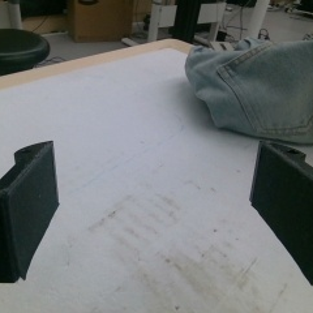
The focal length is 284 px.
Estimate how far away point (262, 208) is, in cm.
10.1
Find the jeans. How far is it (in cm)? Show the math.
Position in the image: (297, 95)
Endpoints: (290, 141), (303, 41)
Span in the image = √((303 - 290)² + (141 - 41)²) = 101 px
Physical span ≈ 10.4 cm
Depth = focal length × physical span / span in the image = 284 × 10.4 / 101 = 29.2 cm
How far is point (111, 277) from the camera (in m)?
0.181
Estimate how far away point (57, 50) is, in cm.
228.8
